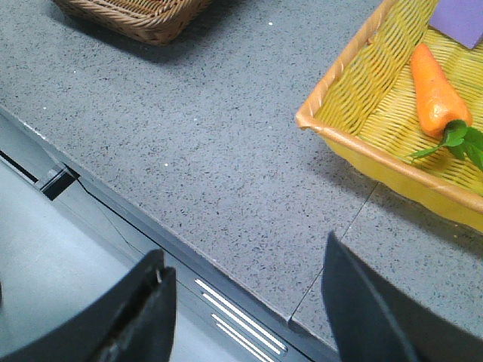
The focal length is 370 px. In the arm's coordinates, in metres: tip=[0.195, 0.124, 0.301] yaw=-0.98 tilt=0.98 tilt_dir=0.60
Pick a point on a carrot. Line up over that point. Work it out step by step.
Carrot: pixel (440, 105)
Going straight down, the gripper lands: below the picture
Gap right in the picture ≈ 0.170 m
Gap up in the picture ≈ 0.194 m
Picture right, in the arm's axes = (cos(yaw), sin(yaw)) = (cos(-0.98), sin(-0.98)) = (0.557, -0.830)
Picture up, in the arm's axes = (-sin(yaw), cos(yaw)) = (0.830, 0.557)
Move = gap right × picture right + gap up × picture up = 0.170 × (0.557, -0.830) + 0.194 × (0.830, 0.557) = (0.256, -0.033) m
New position = tip + move = (0.195, 0.124) + (0.256, -0.033) = (0.451, 0.091) m
Distance to move = √(0.256² + (-0.033)²) = 0.258 m
Lined up already (within 0.02 m)? 0.258 ≥ 0.02, so no
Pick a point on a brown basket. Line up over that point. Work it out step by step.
Brown basket: pixel (152, 22)
Going straight down, the gripper lands: below the picture
Gap right in the picture ≈ -0.093 m
Gap up in the picture ≈ 0.310 m
Picture right, in the arm's axes = (cos(yaw), sin(yaw)) = (cos(-0.98), sin(-0.98)) = (0.557, -0.830)
Picture up, in the arm's axes = (-sin(yaw), cos(yaw)) = (0.830, 0.557)
Move = gap right × picture right + gap up × picture up = -0.093 × (0.557, -0.830) + 0.310 × (0.830, 0.557) = (0.205, 0.250) m
New position = tip + move = (0.195, 0.124) + (0.205, 0.250) = (0.400, 0.374) m
Distance to move = √(0.205² + 0.250²) = 0.323 m
Lined up already (within 0.02 m)? 0.323 ≥ 0.02, so no
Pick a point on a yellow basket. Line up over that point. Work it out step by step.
Yellow basket: pixel (361, 107)
Going straight down, the gripper lands: below the picture
Gap right in the picture ≈ 0.109 m
Gap up in the picture ≈ 0.212 m
Picture right, in the arm's axes = (cos(yaw), sin(yaw)) = (cos(-0.98), sin(-0.98)) = (0.557, -0.830)
Picture up, in the arm's axes = (-sin(yaw), cos(yaw)) = (0.830, 0.557)
Move = gap right × picture right + gap up × picture up = 0.109 × (0.557, -0.830) + 0.212 × (0.830, 0.557) = (0.237, 0.028) m
New position = tip + move = (0.195, 0.124) + (0.237, 0.028) = (0.432, 0.152) m
Distance to move = √(0.237² + 0.028²) = 0.239 m
Lined up already (within 0.02 m)? 0.239 ≥ 0.02, so no
